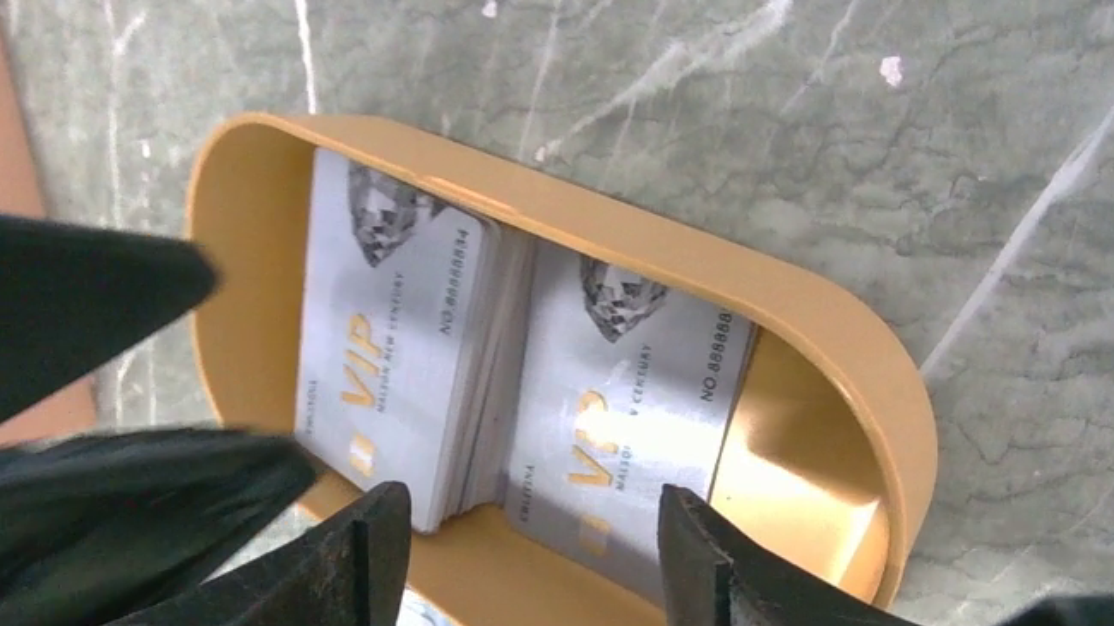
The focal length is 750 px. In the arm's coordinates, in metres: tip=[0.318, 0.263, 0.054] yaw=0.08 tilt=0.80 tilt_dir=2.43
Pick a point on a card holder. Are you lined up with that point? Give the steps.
Card holder: pixel (828, 455)
Where the gripper would land if lowered straight down: (630, 445)
Gap right in the picture ≈ 0.045 m
Gap up in the picture ≈ 0.007 m
Picture right, in the arm's axes = (cos(yaw), sin(yaw)) = (cos(0.08), sin(0.08)) = (0.997, 0.080)
Picture up, in the arm's axes = (-sin(yaw), cos(yaw)) = (-0.080, 0.997)
Move = gap right × picture right + gap up × picture up = 0.045 × (0.997, 0.080) + 0.007 × (-0.080, 0.997) = (0.044, 0.011) m
Goal = tip + move = (0.318, 0.263) + (0.044, 0.011) = (0.362, 0.274) m
Length of the move = √(0.044² + 0.011²) = 0.045 m
Lined up (within 0.02 m)? 0.045 ≥ 0.02, so no
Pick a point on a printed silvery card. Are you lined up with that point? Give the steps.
Printed silvery card: pixel (636, 347)
Where the gripper would land if lowered straight down: (630, 445)
Gap right in the picture ≈ 0.001 m
Gap up in the picture ≈ 0.024 m
Picture right, in the arm's axes = (cos(yaw), sin(yaw)) = (cos(0.08), sin(0.08)) = (0.997, 0.080)
Picture up, in the arm's axes = (-sin(yaw), cos(yaw)) = (-0.080, 0.997)
Move = gap right × picture right + gap up × picture up = 0.001 × (0.997, 0.080) + 0.024 × (-0.080, 0.997) = (-0.001, 0.024) m
Goal = tip + move = (0.318, 0.263) + (-0.001, 0.024) = (0.317, 0.287) m
Length of the move = √((-0.001)² + 0.024²) = 0.024 m
Lined up (within 0.02 m)? 0.024 ≥ 0.02, so no
